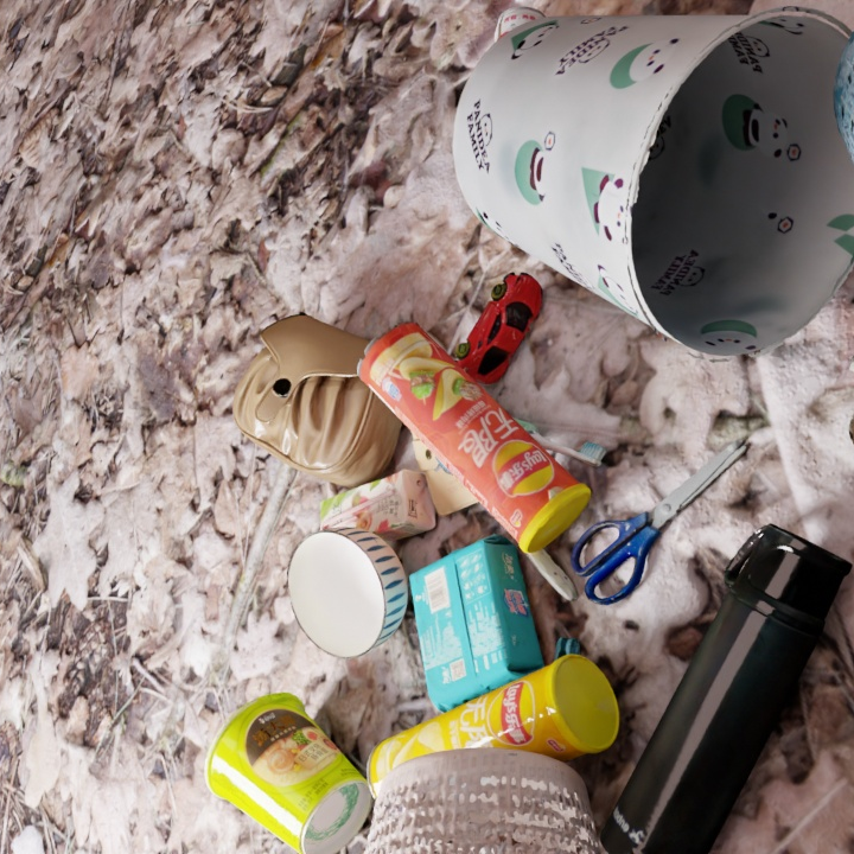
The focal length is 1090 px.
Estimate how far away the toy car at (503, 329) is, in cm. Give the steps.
Endpoints: (533, 277), (471, 377)
Actual size: about 10.5 cm
Size in pixels = sqrt((533 - 471)^2 + (377 - 277)^2) = 118 px
Depth = focal length * actual size / size in pixels = 1090 * 10.5 / 118 = 97.0 cm
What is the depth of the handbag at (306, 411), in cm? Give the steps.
Endpoints: (245, 372), (400, 435)
Actual size: about 16.6 cm
Size in pixels = sqrt((400 - 245)^2 + (435 - 372)^2) = 167 px
Depth = focal length * actual size / size in pixels = 1090 * 16.6 / 167 = 108.3 cm
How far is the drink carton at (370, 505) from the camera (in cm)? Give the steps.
Endpoints: (320, 529), (430, 493)
Actual size: about 10.8 cm
Size in pixels = sqrt((430 - 320)^2 + (529 - 493)^2) = 116 px
Depth = focal length * actual size / size in pixels = 1090 * 10.8 / 116 = 101.5 cm
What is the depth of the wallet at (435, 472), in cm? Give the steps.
Endpoints: (412, 429), (477, 503)
Actual size: about 8.8 cm
Size in pixels = sqrt((477 - 412)^2 + (503 - 429)^2) = 98 px
Depth = focal length * actual size / size in pixels = 1090 * 8.8 / 98 = 97.9 cm
